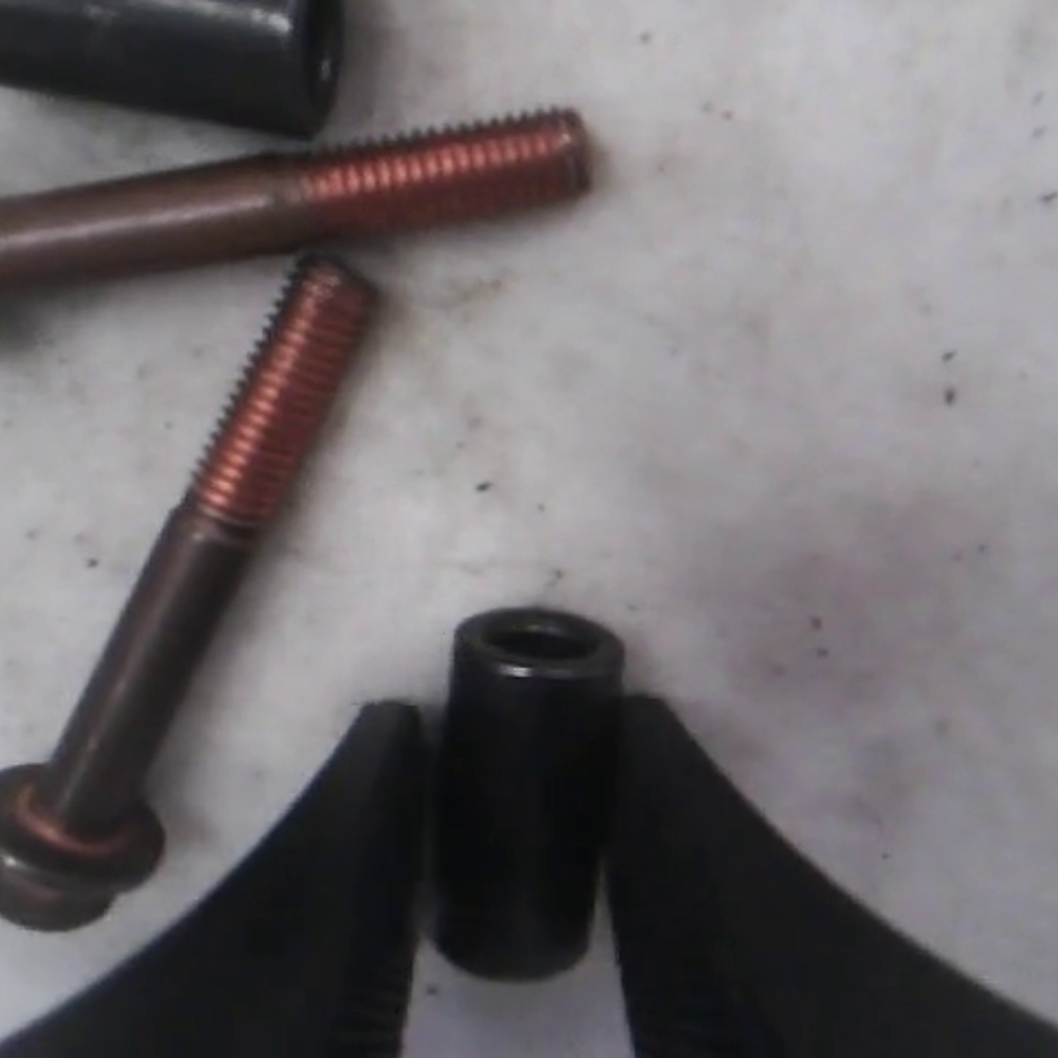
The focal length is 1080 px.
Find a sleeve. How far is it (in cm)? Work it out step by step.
Location: (527, 794)
Endpoints: (507, 978), (541, 609)
Apparent span = √((541 - 507)² + (978 - 609)²) = 371 px
Real span ≈ 3.6 cm
Depth = focal length · real span / apparent span = 1080 · 3.6 / 371 = 10.5 cm
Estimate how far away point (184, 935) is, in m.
0.073
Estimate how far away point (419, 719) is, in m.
0.116
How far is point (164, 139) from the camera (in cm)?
10.6
